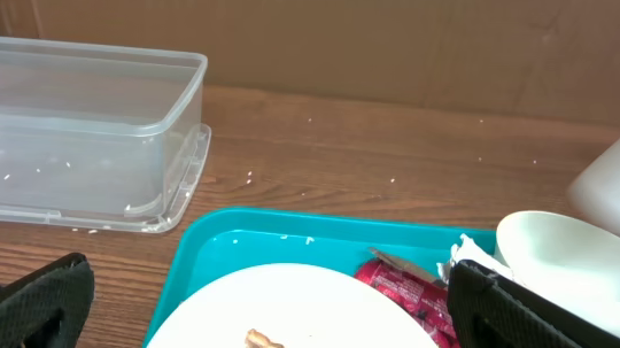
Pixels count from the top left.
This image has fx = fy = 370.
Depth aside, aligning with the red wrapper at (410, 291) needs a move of 4 inches right and 6 inches down.
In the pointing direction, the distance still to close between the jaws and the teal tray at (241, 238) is 7 inches.
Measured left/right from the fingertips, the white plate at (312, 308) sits 1 inch right.
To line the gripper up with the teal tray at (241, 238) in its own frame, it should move 1 inch left and 6 inches down.
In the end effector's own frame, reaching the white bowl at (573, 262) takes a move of 10 inches right, 6 inches down and 6 inches forward.
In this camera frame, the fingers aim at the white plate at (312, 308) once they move down.
